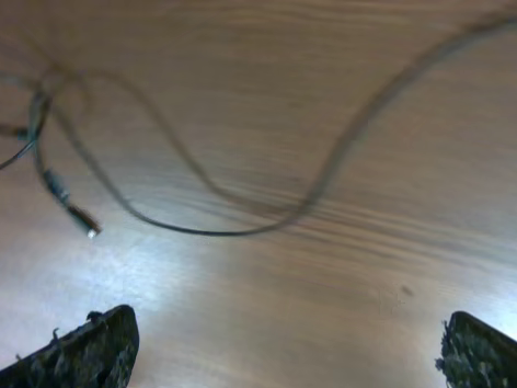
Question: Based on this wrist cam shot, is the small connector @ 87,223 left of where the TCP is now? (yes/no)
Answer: yes

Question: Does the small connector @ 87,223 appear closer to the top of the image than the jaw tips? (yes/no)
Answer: yes

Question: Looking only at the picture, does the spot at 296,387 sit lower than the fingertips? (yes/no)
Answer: yes

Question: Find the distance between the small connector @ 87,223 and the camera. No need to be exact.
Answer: 374 millimetres

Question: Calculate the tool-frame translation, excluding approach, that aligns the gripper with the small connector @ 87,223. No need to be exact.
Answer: left: 221 millimetres, down: 110 millimetres

